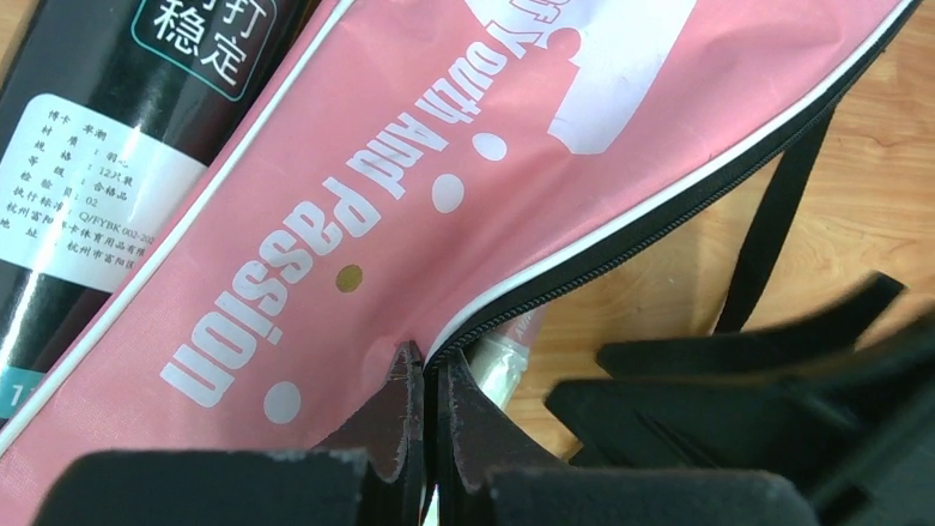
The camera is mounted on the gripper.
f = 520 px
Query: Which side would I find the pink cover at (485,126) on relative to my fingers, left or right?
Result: right
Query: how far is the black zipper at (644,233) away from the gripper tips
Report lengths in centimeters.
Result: 6.5 cm
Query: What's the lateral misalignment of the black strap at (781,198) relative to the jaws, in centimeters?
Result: right: 20.2 cm
